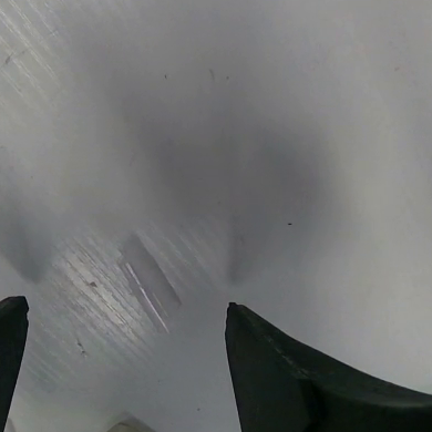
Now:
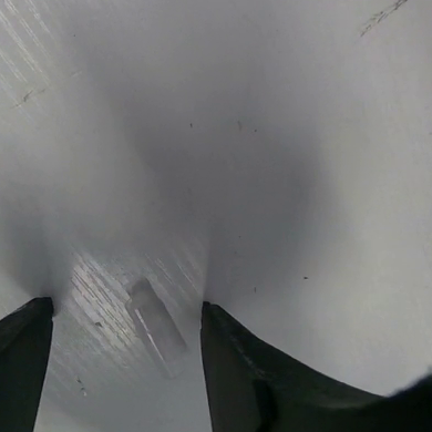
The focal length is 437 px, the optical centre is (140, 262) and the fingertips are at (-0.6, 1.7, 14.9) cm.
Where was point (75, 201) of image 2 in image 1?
[62, 163]
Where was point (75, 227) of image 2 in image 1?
[64, 194]
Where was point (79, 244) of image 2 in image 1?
[69, 208]
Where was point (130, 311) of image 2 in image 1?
[122, 266]
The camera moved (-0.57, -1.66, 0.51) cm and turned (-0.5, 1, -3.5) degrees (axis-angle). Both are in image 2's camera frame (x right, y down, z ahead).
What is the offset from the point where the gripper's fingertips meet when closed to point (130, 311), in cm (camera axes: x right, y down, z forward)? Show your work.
Same point in image 1: (122, 266)
Lens distortion: small
Without the rotation = (122, 266) rotated by (0.5, -1, 3.5) degrees = (114, 261)
Shift in y = 261 - 311 = -50 px
Pixels from centre = 261 - 262 = -1 px
Depth = (focal length · move down - pixels from centre · move ahead) / shift = (437 · (-1.66) - (-1) · 0.51) / (-50) = (-725.42 - (-0.51)) / (-50) = -724.91 / (-50) = 14.5 cm
Right of the camera = (x - centre x) · depth / focal length = (130 - 140) · 14.5 / 437 = -0.3 cm
Down from the camera = (y - centre y) · depth / focal length = (311 - 262) · 14.5 / 437 = 1.6 cm
Offset = (right, down, depth) - fingertips = (-0.3, 1.6, 14.5) - (-0.6, 1.7, 14.9) = (0.3, -0.1, -0.4) cm
If I closed now, would that point be between the fingertips? yes
